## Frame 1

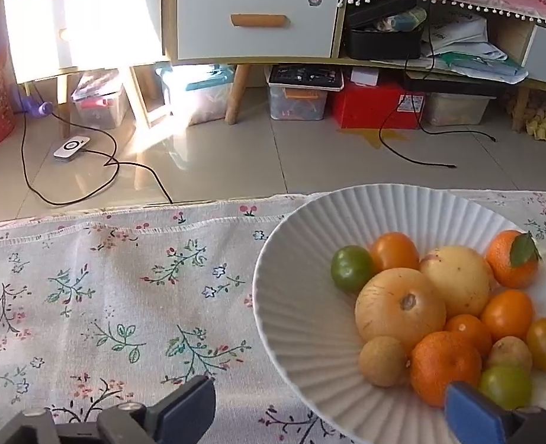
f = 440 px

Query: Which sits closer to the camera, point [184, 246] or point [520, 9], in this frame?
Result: Point [184, 246]
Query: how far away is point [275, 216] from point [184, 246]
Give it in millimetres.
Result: About 75 millimetres
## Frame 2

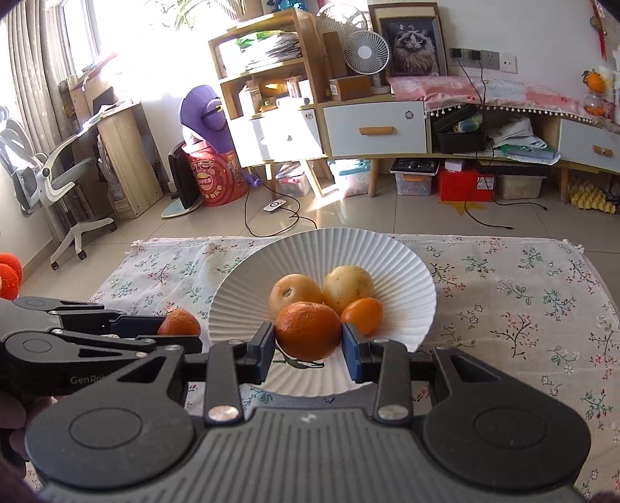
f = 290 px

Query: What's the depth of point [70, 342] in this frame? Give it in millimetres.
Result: About 118 millimetres
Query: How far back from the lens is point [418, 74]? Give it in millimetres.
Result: About 933 millimetres
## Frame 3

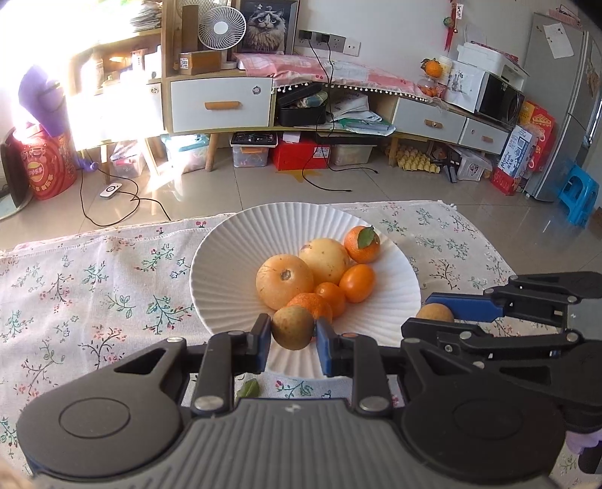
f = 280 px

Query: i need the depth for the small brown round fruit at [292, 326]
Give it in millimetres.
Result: About 145 millimetres
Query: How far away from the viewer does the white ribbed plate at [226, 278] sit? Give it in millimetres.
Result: About 248 millimetres
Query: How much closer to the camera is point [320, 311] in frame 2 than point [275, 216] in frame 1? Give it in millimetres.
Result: 203 millimetres
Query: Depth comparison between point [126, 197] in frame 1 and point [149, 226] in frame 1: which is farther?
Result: Point [126, 197] in frame 1
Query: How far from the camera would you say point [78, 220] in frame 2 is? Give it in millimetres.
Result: About 1541 millimetres
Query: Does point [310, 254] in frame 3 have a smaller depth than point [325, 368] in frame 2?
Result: No
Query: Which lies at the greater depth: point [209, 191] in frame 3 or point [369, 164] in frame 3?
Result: Point [369, 164] in frame 3
